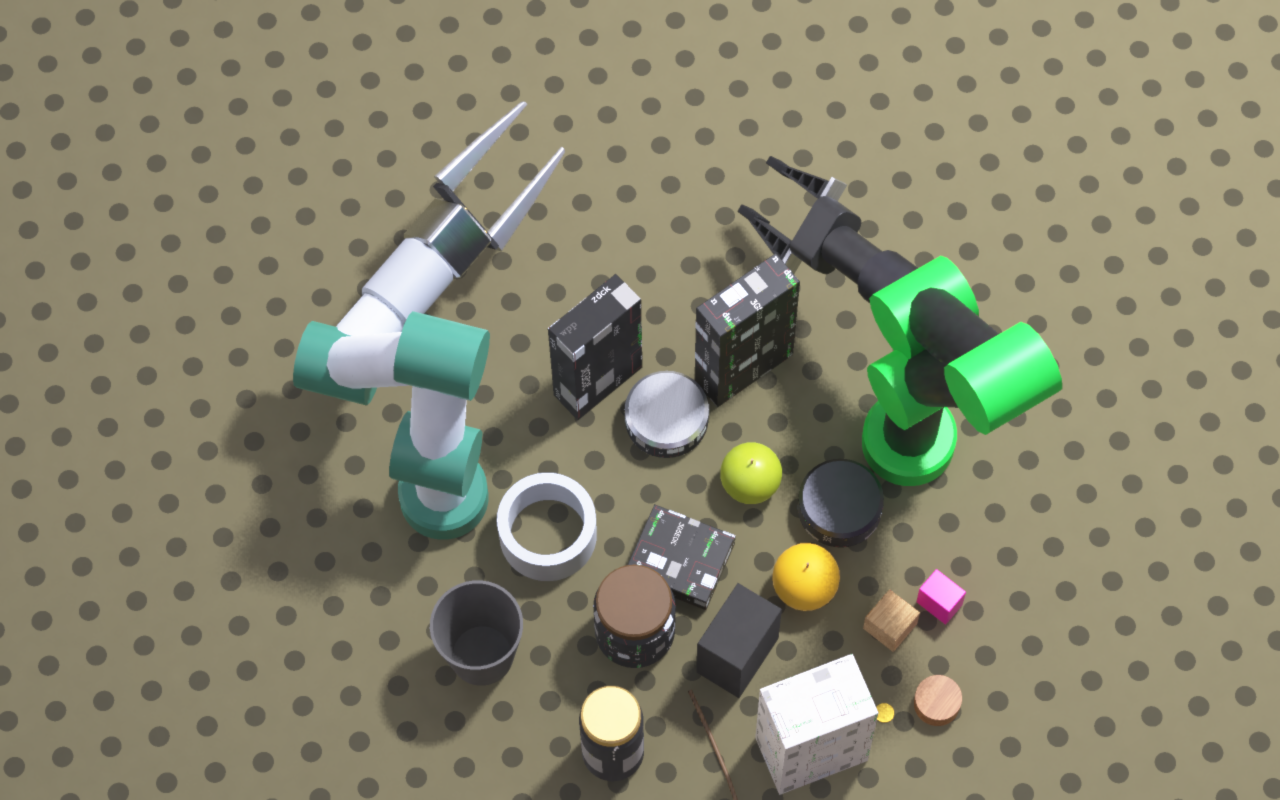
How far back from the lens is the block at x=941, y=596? 3.02 m
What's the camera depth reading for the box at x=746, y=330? 3.01 m
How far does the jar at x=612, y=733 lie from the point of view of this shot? 2.88 m
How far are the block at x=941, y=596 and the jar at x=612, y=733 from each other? 0.37 m
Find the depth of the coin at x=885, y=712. 3.02 m
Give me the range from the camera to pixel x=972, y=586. 3.07 m
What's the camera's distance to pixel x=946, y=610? 3.02 m
